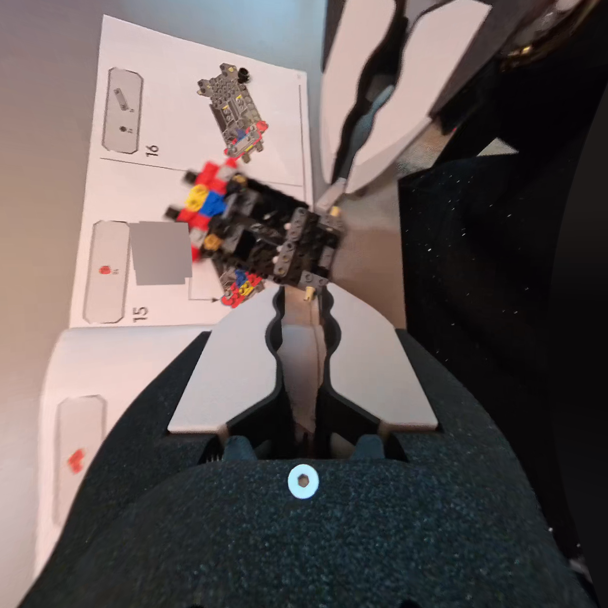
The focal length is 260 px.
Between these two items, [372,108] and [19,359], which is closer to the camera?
[19,359]

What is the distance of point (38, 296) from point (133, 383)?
6.2cm

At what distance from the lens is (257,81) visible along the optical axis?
181mm

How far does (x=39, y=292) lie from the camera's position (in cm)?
12.4

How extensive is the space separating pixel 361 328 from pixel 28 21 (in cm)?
25.1

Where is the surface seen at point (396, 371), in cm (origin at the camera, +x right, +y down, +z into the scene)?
(2.8, 2.1, 7.8)

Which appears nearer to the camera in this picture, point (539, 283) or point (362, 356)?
point (362, 356)

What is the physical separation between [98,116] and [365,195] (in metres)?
0.17

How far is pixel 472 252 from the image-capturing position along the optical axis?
8.12 inches

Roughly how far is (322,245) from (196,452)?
0.13 metres

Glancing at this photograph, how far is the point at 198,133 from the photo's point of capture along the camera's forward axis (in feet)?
0.53

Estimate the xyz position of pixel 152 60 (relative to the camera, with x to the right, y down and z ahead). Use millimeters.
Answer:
(-96, -154, 162)

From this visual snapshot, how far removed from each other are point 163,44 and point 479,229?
26.1cm

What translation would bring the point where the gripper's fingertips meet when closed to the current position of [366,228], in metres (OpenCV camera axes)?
(0.046, -0.047, 0.042)

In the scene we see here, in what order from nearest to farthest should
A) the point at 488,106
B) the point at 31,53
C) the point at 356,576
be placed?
the point at 356,576 → the point at 31,53 → the point at 488,106

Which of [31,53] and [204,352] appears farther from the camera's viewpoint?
[31,53]

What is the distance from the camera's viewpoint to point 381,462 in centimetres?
5.3

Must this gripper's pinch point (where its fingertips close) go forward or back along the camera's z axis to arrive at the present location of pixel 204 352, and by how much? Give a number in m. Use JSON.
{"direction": "back", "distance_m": 0.058}

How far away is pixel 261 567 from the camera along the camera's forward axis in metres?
0.04

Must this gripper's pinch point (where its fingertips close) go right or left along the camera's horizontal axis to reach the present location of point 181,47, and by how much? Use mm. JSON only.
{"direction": "left", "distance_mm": 81}

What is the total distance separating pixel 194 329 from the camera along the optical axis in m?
0.14

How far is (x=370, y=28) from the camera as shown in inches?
4.95

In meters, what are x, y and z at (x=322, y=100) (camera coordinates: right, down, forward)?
(0.011, -0.117, 0.147)

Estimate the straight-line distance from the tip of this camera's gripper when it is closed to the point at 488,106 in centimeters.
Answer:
35.4

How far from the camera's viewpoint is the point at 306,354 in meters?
0.15

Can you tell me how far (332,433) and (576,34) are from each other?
28.1cm

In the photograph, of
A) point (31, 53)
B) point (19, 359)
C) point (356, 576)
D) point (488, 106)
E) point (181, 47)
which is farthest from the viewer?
point (488, 106)
